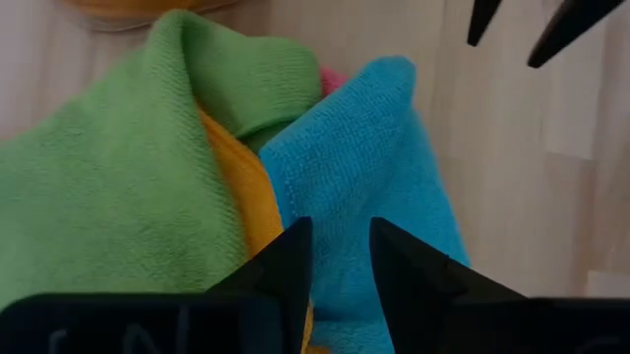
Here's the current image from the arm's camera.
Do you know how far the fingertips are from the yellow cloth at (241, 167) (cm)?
5.1
